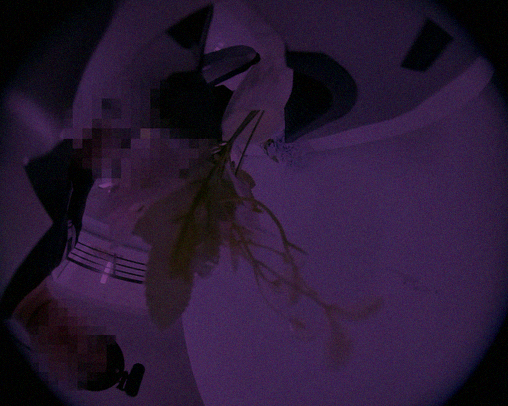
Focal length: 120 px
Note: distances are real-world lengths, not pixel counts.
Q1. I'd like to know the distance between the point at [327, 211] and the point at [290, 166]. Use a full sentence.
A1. The point at [290, 166] lies at a distance from the point at [327, 211] of about 175 millimetres.

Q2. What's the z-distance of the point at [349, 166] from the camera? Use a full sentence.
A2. The camera is separated from the point at [349, 166] by 281 millimetres.

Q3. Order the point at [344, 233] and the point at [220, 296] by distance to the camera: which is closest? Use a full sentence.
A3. Comparing the point at [344, 233] and the point at [220, 296], the smaller distance from the camera belongs to the point at [344, 233].

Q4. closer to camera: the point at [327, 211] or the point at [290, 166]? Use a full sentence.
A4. Of the point at [327, 211] and the point at [290, 166], the one in front from the camera's view is the point at [327, 211].

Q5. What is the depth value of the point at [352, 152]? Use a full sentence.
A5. The z-distance from the camera to the point at [352, 152] is 280 millimetres.

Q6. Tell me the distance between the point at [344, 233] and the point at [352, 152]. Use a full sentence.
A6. A straight line from the point at [344, 233] to the point at [352, 152] would be 231 millimetres long.

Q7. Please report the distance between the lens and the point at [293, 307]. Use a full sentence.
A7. Relative to the camera, the point at [293, 307] sits at a depth of 257 millimetres.

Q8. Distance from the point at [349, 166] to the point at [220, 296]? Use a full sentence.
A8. The point at [220, 296] and the point at [349, 166] are 717 millimetres apart.

